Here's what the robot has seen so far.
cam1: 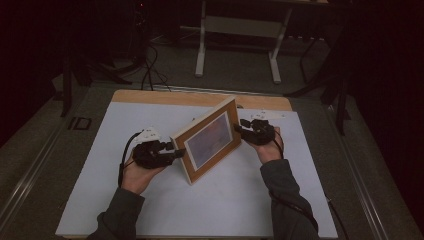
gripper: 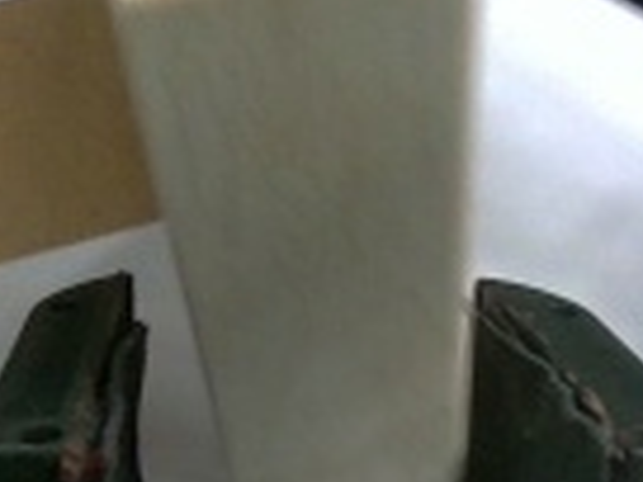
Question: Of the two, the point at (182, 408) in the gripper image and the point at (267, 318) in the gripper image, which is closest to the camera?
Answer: the point at (267, 318) in the gripper image

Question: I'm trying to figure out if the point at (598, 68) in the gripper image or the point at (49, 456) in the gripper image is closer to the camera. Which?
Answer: the point at (49, 456) in the gripper image

